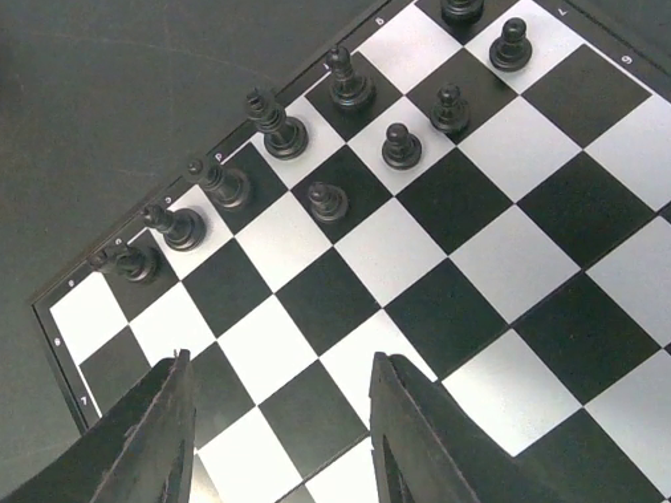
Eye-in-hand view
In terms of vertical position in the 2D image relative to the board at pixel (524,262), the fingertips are further down.
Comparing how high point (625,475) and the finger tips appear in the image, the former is lower.
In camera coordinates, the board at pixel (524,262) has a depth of 18.5 centimeters.
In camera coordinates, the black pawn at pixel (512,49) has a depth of 19.9 centimeters.
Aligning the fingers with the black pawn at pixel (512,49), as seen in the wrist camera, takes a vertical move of 3.8 centimeters up.
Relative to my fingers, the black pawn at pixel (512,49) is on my right.
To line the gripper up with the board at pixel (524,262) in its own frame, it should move 8.8 centimeters to the right and 2.8 centimeters down.
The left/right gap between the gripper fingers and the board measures 8.8 centimeters to the right.
